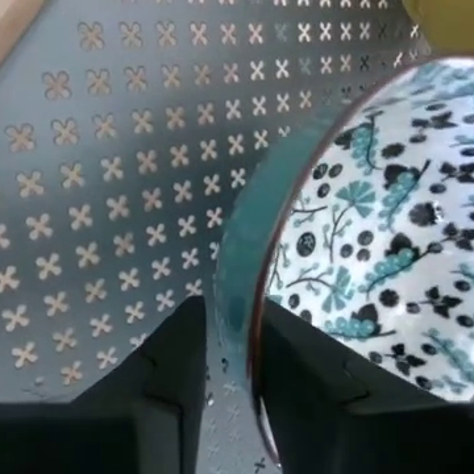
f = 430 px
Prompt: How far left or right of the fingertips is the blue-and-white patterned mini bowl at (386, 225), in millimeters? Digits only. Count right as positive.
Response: +63

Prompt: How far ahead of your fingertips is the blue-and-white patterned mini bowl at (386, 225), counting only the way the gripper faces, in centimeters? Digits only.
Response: 5.5

